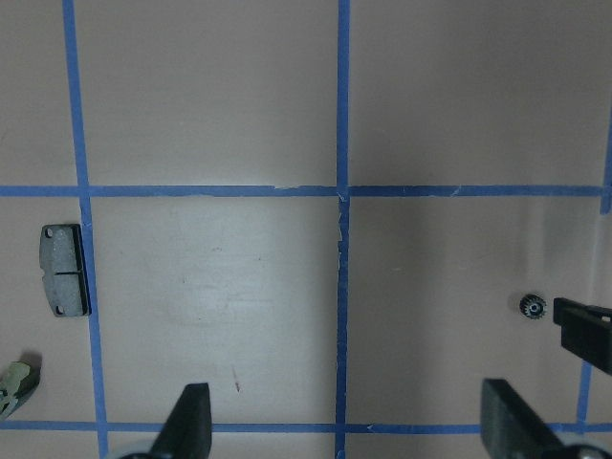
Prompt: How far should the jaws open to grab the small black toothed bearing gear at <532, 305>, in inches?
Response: 0.9 inches

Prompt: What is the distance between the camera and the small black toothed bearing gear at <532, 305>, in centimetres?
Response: 41.7 centimetres

